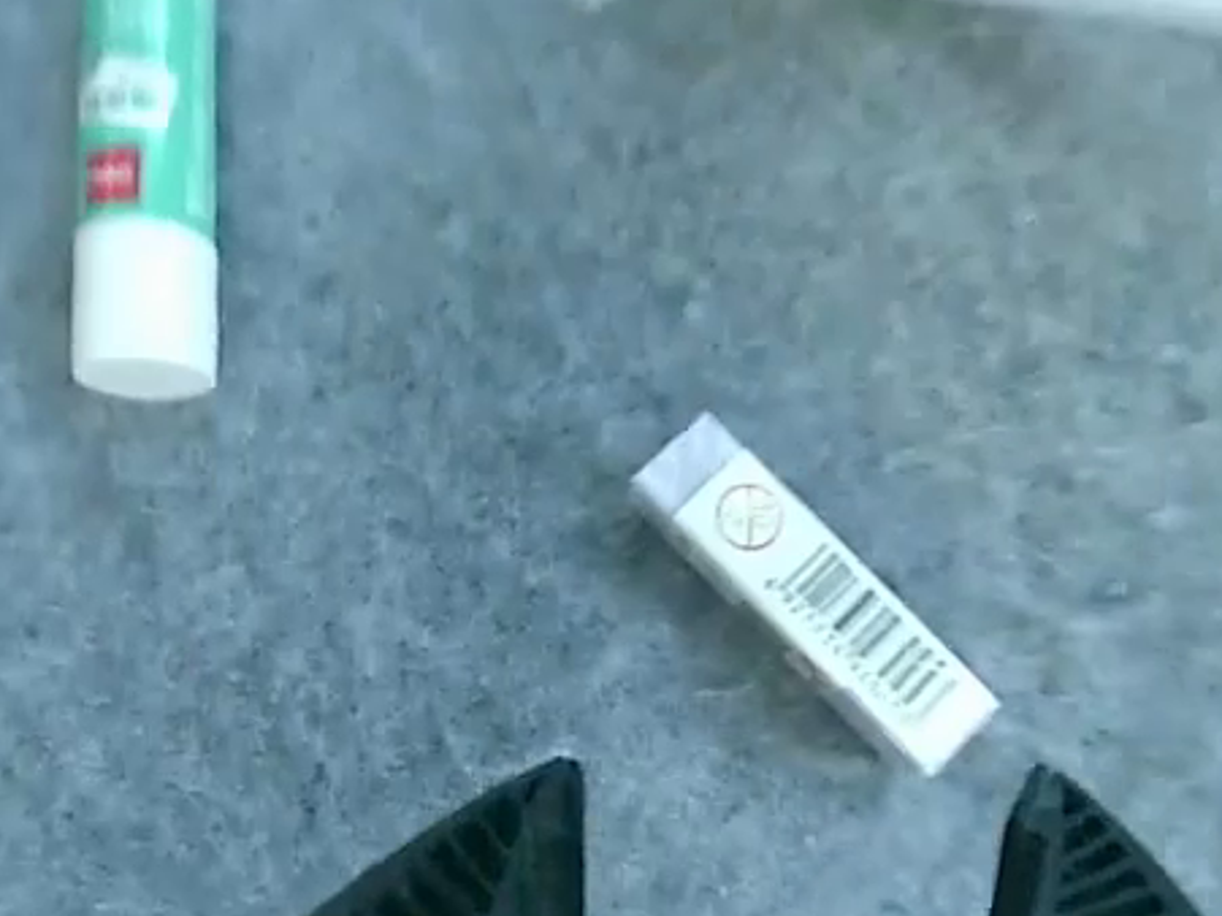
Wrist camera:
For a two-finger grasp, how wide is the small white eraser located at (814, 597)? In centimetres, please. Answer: About 1.6 cm.
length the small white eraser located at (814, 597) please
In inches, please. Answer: Maybe 2.3 in.
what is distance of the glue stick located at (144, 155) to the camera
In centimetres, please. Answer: I'd estimate 17.7 cm.
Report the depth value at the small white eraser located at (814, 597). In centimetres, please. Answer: Looks like 17.2 cm.
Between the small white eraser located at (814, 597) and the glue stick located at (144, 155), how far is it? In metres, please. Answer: It's about 0.115 m.
